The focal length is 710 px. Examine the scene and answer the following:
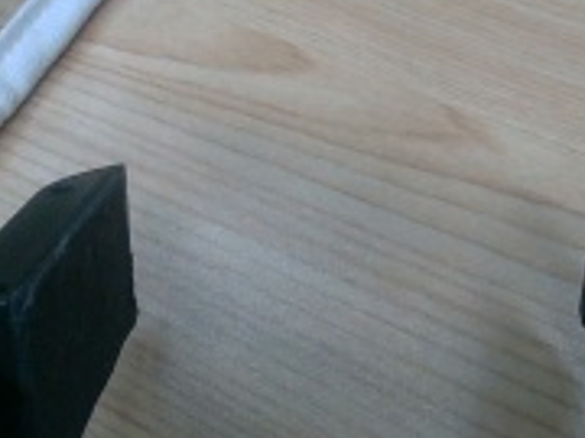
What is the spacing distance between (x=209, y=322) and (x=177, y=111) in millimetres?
43

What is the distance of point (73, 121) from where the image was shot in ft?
0.434

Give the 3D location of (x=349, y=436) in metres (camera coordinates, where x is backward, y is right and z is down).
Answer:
(-0.105, 0.008, 0.032)

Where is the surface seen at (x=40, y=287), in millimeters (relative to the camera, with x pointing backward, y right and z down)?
(-66, -24, 6)

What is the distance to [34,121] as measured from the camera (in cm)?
13.2

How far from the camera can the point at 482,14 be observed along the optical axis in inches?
5.84

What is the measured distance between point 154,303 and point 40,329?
0.159 ft

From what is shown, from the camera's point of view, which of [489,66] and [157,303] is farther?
[489,66]

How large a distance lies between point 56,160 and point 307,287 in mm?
51

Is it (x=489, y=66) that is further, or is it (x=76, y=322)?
(x=489, y=66)

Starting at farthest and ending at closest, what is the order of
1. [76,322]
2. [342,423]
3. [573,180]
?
[573,180], [342,423], [76,322]

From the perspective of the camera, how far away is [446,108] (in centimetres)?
13.6

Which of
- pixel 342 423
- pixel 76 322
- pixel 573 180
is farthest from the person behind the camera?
pixel 573 180

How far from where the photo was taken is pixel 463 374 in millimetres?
110

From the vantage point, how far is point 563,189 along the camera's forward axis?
0.127 metres

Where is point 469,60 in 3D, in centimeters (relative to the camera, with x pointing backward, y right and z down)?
(-14.2, 3.6, -3.2)

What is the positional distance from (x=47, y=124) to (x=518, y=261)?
0.088 metres

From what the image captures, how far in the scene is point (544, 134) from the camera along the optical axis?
13.3 cm

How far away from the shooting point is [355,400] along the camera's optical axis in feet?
0.353

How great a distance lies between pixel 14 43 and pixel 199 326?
6.8 cm

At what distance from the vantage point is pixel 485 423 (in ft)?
0.348

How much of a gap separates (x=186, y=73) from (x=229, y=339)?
0.056 meters

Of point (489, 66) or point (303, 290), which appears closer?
point (303, 290)
